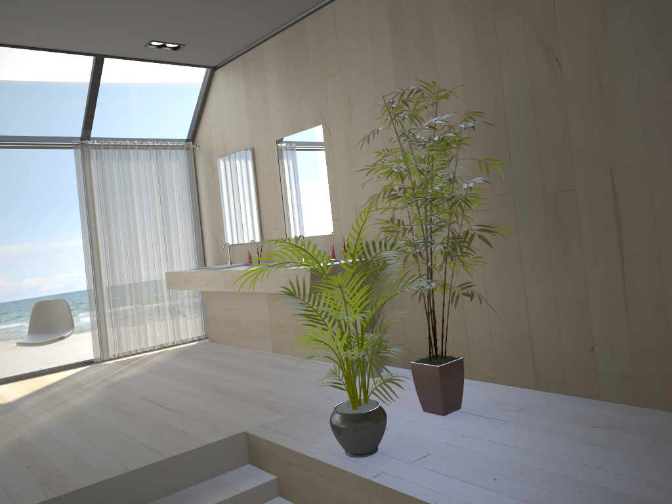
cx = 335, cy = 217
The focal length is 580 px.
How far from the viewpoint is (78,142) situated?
543 centimetres

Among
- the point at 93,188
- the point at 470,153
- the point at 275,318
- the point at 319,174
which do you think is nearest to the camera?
the point at 470,153

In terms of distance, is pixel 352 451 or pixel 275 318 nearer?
pixel 352 451

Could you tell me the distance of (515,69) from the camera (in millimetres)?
3220

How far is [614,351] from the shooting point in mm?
2900

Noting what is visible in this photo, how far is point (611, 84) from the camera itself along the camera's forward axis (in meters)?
2.82

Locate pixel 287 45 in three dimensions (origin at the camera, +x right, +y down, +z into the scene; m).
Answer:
(-0.41, -1.43, 4.85)

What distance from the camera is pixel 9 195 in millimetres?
14144

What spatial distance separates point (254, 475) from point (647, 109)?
8.51ft

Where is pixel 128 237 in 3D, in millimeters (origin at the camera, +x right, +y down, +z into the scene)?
(-2019, 202, 5664)

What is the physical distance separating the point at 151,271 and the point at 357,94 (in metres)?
2.90

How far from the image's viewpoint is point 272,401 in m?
3.57

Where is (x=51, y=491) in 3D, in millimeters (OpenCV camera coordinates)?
(-1251, 1205, 2554)

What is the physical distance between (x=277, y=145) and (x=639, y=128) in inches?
119

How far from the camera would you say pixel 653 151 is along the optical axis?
8.84 ft

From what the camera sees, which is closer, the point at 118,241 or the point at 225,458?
the point at 225,458

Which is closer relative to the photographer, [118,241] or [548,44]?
[548,44]

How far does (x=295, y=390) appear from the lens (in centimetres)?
379

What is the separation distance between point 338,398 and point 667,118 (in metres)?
2.31

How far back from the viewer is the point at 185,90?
52.7ft

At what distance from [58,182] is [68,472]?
13398 millimetres

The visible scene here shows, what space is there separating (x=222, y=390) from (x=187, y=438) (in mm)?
927

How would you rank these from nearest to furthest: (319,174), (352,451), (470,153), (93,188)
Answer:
(352,451) < (470,153) < (319,174) < (93,188)
